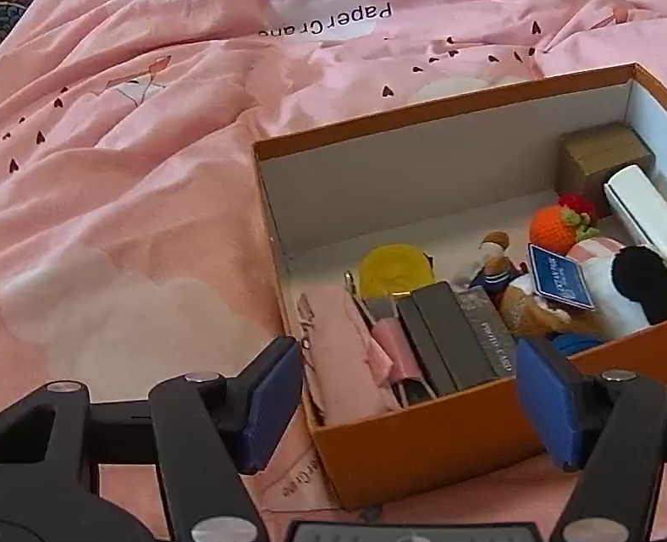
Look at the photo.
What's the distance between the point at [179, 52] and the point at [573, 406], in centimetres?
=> That's roughly 68.3 centimetres.
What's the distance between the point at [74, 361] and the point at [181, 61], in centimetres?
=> That's roughly 45.6 centimetres.
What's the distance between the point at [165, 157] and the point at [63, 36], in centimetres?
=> That's roughly 38.0 centimetres.
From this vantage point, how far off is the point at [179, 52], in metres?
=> Approximately 0.686 metres.
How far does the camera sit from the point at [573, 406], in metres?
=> It's roughly 0.100 metres from the lens.
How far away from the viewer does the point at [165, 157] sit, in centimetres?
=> Approximately 50.0 centimetres.
